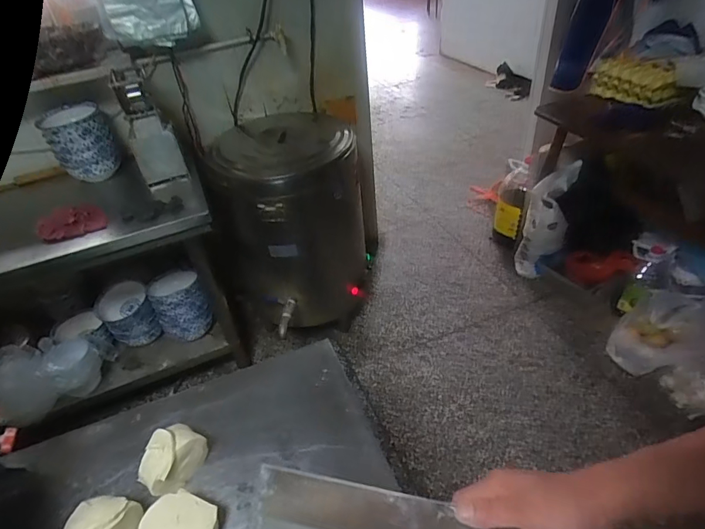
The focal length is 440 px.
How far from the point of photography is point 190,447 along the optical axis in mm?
668

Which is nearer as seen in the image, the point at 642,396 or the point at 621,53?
the point at 642,396

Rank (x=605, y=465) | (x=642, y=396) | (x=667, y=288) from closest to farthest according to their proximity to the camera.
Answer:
(x=605, y=465)
(x=642, y=396)
(x=667, y=288)

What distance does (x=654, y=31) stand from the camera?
2.077 m

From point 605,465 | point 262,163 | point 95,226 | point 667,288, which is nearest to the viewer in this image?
point 605,465

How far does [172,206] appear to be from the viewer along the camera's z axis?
1.367m

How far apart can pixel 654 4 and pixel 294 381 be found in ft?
7.764

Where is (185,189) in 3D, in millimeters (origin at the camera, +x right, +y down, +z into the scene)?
(-578, -260, 1512)

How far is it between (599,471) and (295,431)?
1.536 feet

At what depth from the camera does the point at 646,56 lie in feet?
6.427

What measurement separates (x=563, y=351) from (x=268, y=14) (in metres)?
1.795

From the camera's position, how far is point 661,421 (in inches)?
63.29

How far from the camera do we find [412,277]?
2366mm

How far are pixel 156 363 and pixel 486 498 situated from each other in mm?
1550

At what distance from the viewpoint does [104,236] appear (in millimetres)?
1275

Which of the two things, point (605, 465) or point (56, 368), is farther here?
point (56, 368)

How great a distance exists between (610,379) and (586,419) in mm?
233

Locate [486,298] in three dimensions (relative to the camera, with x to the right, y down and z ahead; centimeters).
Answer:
(67.2, 17.2, 220.0)

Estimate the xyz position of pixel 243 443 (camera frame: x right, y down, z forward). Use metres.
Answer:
(-0.179, 0.294, 0.718)

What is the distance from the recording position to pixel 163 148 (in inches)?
57.66

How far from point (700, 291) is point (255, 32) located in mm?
2161

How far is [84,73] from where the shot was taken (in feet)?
4.600

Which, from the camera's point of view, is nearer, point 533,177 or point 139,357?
point 139,357
